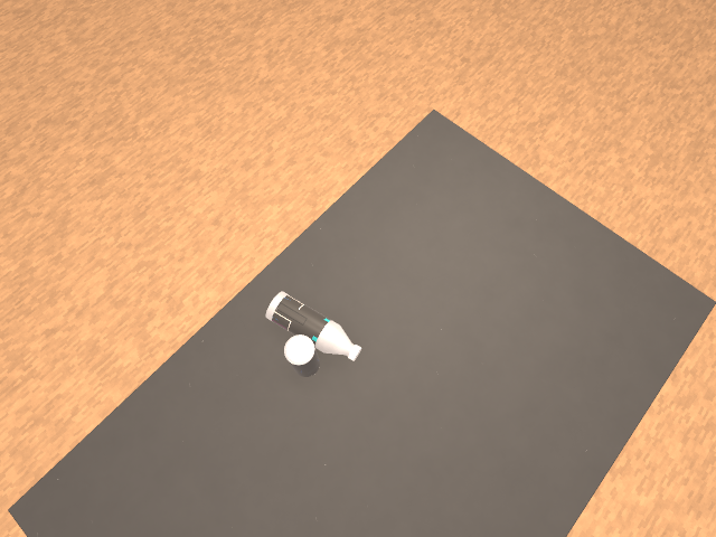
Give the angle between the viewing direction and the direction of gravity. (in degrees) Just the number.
22

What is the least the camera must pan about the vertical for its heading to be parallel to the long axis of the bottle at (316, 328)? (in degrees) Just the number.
59

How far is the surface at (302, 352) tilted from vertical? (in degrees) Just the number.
89

